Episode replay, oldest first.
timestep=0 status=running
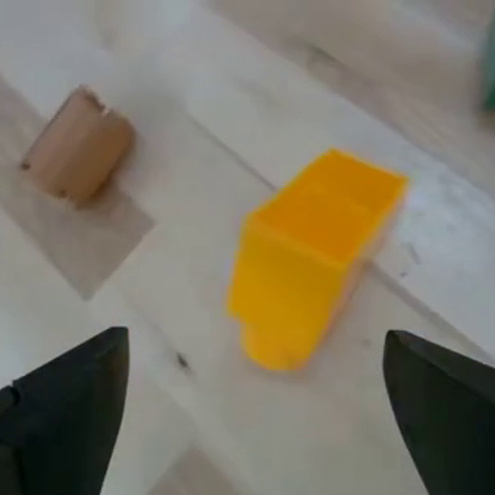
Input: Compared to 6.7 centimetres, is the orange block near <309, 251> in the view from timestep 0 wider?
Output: no
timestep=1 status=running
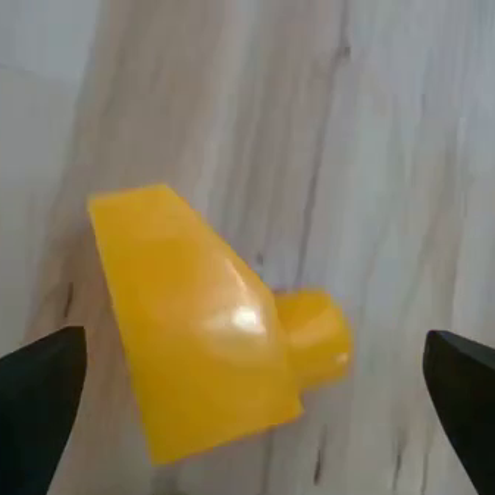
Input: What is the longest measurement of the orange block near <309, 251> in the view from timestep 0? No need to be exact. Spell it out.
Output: eight centimetres
